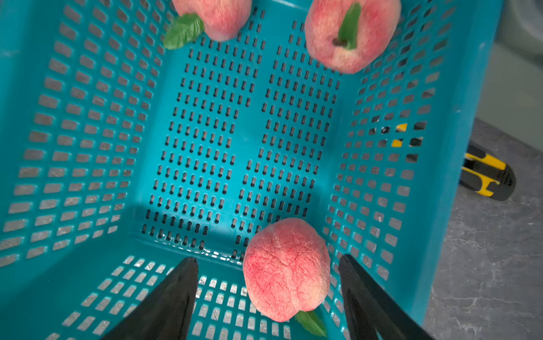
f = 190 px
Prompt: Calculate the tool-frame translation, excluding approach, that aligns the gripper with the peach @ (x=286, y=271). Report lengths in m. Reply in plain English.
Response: To line the gripper up with the peach @ (x=286, y=271) in its own frame, it should move 0.013 metres right and 0.043 metres down.

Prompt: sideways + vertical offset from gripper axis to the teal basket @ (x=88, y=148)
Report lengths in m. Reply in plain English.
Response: The sideways and vertical offset from the gripper's axis to the teal basket @ (x=88, y=148) is 0.141 metres left and 0.032 metres up.

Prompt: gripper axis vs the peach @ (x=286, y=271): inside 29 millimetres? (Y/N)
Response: N

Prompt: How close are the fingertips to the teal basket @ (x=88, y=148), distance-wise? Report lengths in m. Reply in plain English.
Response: The gap between the jaw tips and the teal basket @ (x=88, y=148) is about 0.163 metres.

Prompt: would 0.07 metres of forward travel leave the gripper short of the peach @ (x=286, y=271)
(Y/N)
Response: N

